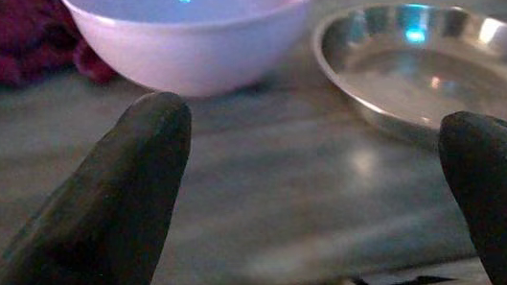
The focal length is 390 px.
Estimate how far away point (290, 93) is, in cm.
24.4
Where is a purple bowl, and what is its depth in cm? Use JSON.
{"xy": [190, 13], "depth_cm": 27.2}
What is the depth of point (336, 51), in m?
0.257
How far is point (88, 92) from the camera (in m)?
0.237
